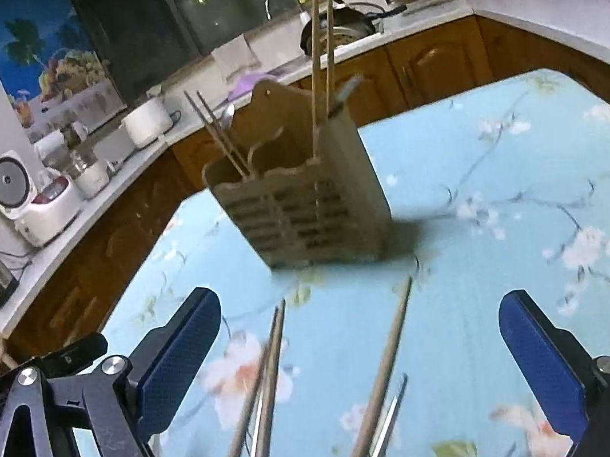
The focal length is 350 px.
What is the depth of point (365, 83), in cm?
120.0
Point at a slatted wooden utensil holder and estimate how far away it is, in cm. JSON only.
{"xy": [303, 204], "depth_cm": 29.5}
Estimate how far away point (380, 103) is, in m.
1.234
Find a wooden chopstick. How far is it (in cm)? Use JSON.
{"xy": [370, 419], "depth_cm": 18.7}
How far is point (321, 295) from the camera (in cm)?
30.2
